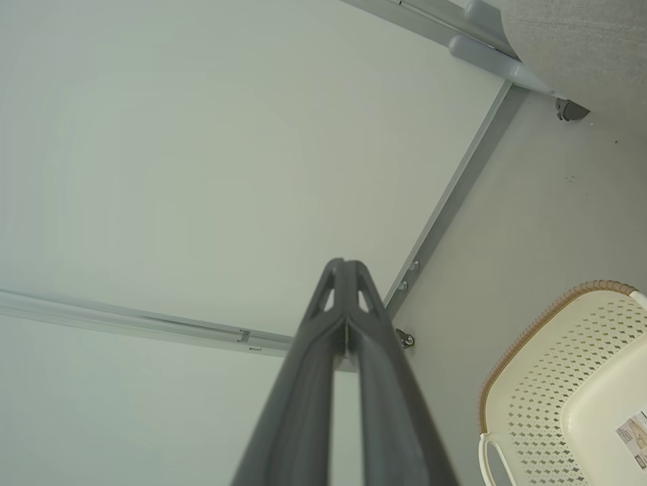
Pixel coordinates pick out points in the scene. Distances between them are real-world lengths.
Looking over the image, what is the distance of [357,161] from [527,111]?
0.407 m

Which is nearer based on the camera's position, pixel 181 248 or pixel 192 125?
pixel 192 125

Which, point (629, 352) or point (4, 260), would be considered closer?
point (629, 352)

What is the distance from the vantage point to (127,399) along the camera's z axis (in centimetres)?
81.4

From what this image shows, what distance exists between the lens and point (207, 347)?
982mm

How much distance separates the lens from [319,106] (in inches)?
29.44

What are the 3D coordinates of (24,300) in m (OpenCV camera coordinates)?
(-0.893, 0.172, 0.987)

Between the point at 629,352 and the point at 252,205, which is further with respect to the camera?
the point at 252,205

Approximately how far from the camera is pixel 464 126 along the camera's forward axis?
2.559 feet

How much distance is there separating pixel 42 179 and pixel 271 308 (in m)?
0.693

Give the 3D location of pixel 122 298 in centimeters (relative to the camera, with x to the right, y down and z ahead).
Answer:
(-61.7, 16.9, 102.6)

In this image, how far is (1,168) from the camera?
79.0cm

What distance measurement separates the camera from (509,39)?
37.7 centimetres

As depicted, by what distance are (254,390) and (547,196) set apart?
856 mm

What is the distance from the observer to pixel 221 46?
0.677 metres

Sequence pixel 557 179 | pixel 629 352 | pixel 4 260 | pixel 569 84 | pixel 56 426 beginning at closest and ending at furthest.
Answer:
pixel 569 84 → pixel 629 352 → pixel 557 179 → pixel 56 426 → pixel 4 260

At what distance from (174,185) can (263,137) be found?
0.855 feet

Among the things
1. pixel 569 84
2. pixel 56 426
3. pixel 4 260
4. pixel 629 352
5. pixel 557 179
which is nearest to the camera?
pixel 569 84

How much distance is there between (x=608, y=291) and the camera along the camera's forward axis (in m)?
0.352

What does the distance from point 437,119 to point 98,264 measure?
100.0 centimetres

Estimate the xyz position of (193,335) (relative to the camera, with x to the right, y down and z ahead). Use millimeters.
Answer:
(-405, 289, 1039)

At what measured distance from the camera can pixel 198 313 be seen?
42.34 inches

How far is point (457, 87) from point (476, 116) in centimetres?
8.7
